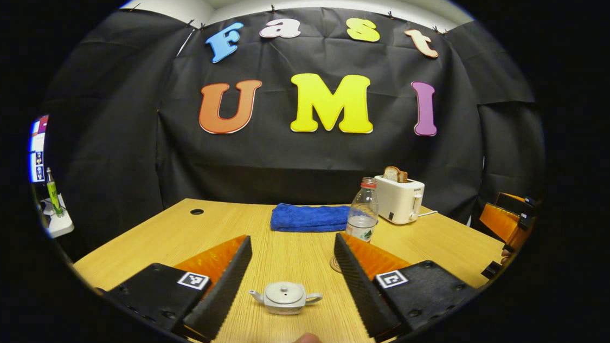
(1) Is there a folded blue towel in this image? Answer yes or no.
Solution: Yes.
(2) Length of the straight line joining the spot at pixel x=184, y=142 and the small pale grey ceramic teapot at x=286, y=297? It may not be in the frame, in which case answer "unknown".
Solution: About 30.6 inches.
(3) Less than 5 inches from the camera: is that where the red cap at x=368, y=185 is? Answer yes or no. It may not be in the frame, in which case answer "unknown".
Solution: No.
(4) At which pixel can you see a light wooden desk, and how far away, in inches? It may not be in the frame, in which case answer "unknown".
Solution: x=166, y=238, 12.3 inches
